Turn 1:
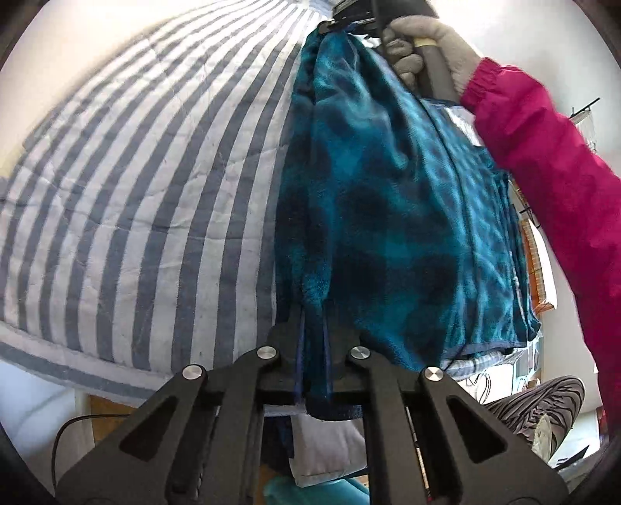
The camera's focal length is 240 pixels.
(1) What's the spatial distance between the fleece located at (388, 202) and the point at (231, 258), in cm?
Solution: 12.1
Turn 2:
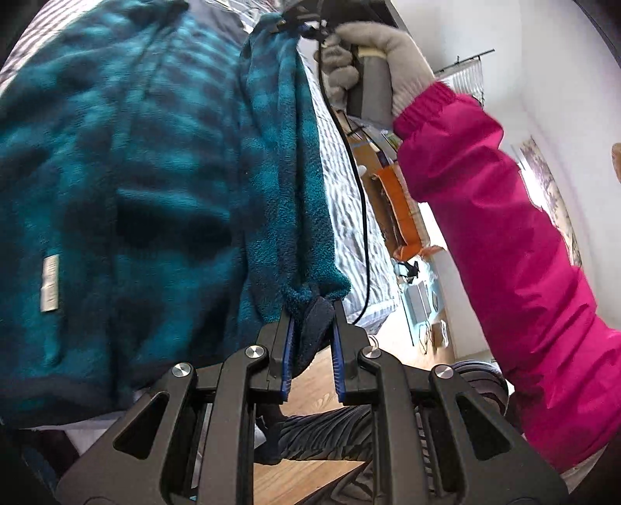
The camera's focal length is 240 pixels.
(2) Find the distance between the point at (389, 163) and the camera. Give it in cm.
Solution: 187.2
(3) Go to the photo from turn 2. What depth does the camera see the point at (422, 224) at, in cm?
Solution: 162.1
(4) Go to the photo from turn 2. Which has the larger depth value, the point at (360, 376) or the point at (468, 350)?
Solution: point at (468, 350)
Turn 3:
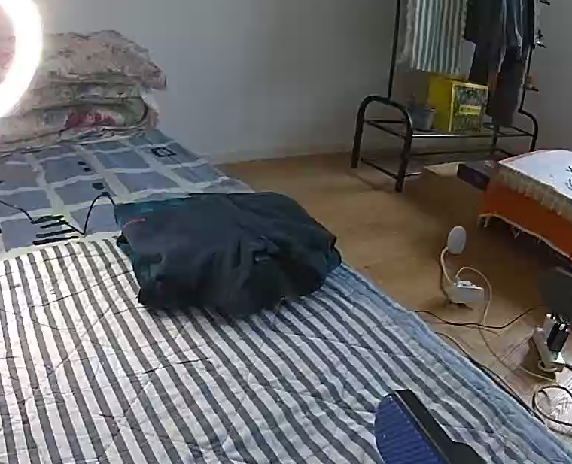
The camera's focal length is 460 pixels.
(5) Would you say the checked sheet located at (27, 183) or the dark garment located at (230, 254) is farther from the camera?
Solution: checked sheet
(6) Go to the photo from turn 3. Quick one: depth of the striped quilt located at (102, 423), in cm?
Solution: 42.6
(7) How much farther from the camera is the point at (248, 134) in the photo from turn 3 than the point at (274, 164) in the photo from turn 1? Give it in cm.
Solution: 197.9
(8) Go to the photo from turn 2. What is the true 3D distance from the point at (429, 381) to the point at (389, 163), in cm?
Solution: 204.4
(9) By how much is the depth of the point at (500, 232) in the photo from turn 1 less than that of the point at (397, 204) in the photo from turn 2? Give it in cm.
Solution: 138.2
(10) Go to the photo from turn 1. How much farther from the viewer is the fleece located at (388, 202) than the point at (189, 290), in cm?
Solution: 7.3
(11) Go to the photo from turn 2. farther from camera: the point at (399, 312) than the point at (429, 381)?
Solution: Yes.
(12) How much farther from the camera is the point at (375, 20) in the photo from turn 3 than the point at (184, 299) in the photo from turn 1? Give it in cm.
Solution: 216.1
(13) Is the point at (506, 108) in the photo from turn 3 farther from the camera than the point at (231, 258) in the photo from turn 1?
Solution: Yes.
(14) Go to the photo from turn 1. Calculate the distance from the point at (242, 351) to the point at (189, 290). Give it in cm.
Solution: 3.8
